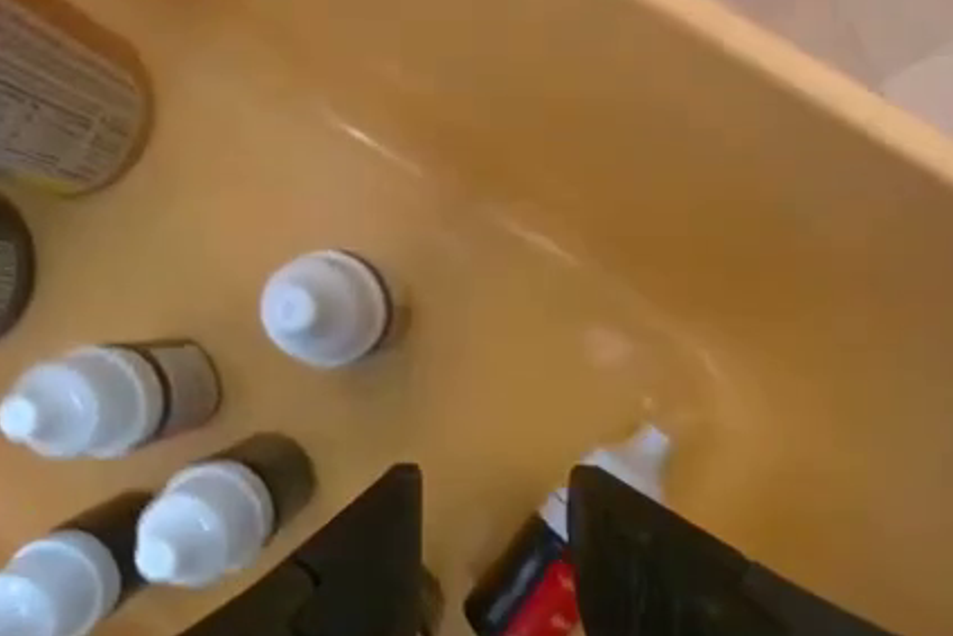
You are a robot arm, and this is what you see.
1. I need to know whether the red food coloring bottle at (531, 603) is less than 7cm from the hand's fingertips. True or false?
True
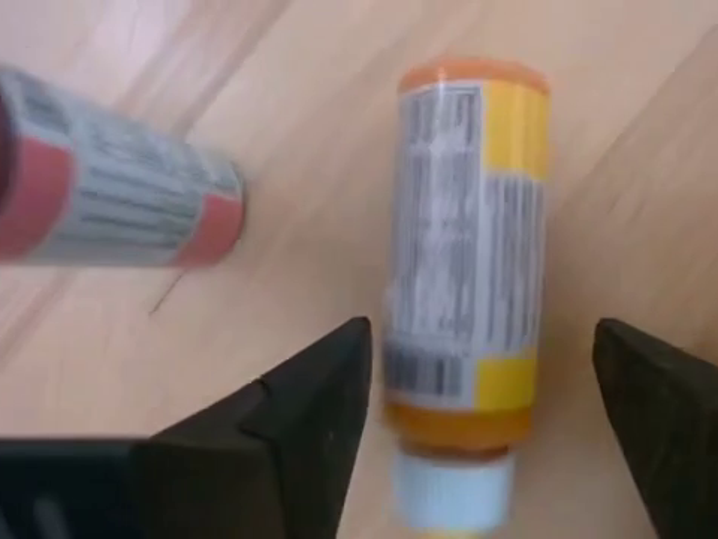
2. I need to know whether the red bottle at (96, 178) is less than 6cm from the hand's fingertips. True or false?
False
